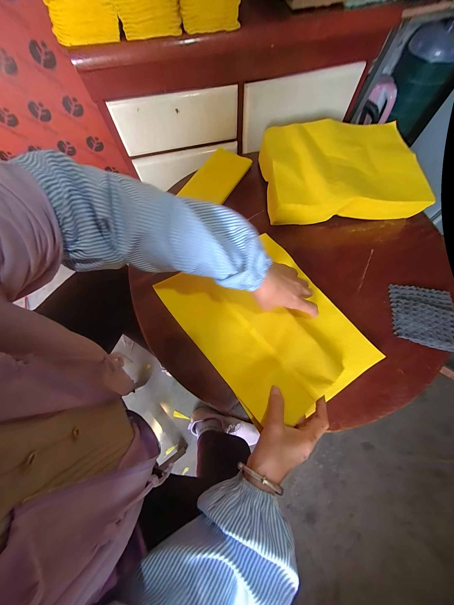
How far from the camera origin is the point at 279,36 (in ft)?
1.54

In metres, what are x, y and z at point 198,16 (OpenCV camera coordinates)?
(-0.058, -0.578, 0.414)

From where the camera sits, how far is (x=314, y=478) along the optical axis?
0.72 meters

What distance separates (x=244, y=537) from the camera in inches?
8.49

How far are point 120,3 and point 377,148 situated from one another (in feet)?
2.06

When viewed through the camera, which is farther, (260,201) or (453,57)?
(453,57)

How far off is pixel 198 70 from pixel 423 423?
1.36 meters

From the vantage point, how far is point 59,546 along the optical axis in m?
0.15

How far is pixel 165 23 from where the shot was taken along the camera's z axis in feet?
1.37

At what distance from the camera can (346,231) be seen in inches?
20.24

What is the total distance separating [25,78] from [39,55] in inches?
3.70

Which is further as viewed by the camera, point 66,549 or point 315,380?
point 315,380

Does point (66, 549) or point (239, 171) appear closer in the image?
point (66, 549)

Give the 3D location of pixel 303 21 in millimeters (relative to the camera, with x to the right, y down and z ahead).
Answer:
(176, -641, 467)

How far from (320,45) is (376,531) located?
1.42m

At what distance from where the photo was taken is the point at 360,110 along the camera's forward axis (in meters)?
0.86

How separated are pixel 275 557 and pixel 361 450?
799 millimetres

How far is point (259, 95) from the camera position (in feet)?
1.86

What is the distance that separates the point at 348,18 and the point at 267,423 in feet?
2.90

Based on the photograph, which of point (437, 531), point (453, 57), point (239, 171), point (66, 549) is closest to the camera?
point (66, 549)

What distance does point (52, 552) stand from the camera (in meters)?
0.14

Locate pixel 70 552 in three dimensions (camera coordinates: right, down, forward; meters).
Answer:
(-0.114, 0.182, 0.150)

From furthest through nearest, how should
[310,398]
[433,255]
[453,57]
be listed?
1. [453,57]
2. [433,255]
3. [310,398]
